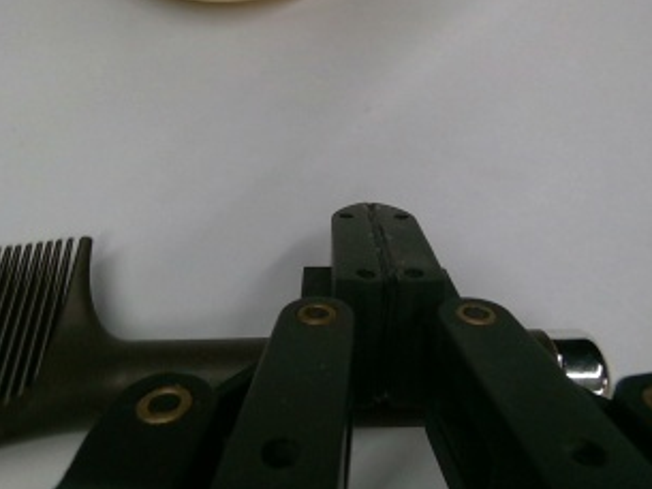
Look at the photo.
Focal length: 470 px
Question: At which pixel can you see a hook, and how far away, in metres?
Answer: There isn't a hook in this view.

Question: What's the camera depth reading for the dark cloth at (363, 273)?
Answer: I'd need a view that shows the dark cloth, and this one doesn't.

